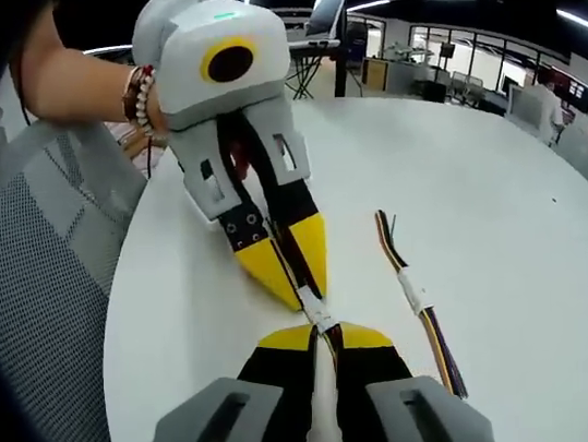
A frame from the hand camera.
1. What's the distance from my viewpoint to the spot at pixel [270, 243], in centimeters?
The camera is 13 cm from the spot at pixel [270, 243].
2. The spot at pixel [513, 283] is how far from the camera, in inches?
About 5 in from the camera.
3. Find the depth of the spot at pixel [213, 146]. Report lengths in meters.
Close to 0.13 m.
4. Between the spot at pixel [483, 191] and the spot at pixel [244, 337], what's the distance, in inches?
They're about 12 in apart.
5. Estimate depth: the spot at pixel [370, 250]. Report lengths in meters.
I'd say 0.16 m.
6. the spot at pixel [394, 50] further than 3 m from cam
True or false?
True
